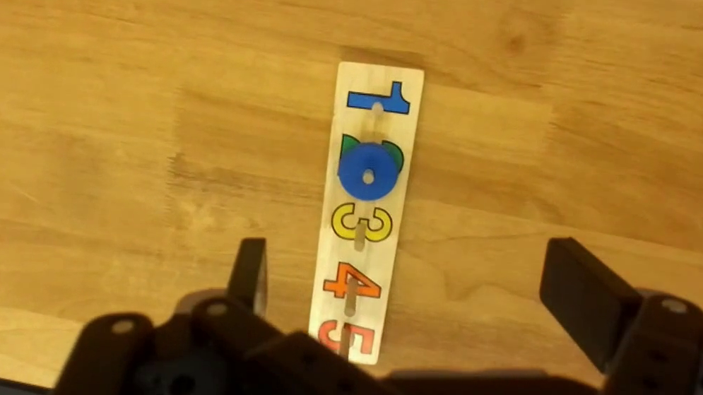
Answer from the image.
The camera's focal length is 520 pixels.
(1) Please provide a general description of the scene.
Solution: A narrow wooden board printed with colourful numerals lies on a wooden surface, with pegs standing along its length. A round blue piece with a hole in its centre sits on one of the pegs. Dark gripper parts are visible along the lower part of the view.
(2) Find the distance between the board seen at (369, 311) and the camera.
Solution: Approx. 15.0 in.
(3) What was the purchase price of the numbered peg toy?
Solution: The purchase price cannot be determined from the photo.
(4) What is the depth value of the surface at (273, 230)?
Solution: Approx. 14.5 in.
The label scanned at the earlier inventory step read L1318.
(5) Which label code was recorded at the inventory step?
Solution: L1318
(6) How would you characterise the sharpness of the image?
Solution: Slightly soft, but legible.
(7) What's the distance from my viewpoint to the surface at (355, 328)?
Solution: Approx. 15.2 in.
